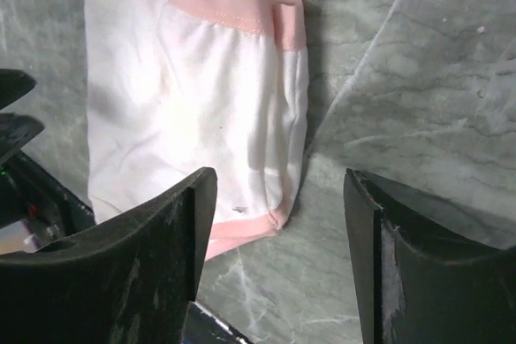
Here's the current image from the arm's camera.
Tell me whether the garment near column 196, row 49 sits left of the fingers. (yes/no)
yes
